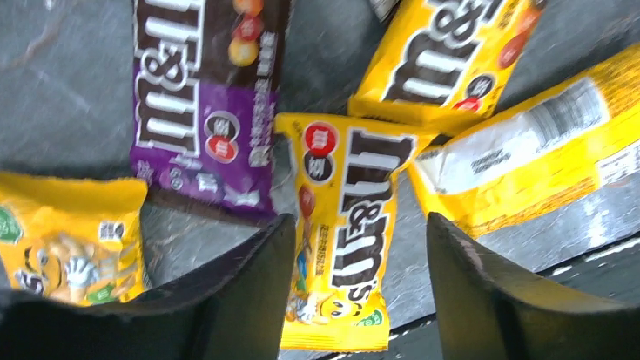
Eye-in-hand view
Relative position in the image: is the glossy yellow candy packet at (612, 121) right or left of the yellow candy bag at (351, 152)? right
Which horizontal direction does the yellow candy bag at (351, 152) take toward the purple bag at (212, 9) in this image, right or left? left
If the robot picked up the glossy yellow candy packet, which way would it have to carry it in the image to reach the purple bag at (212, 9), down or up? up
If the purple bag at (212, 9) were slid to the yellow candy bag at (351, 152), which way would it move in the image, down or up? down
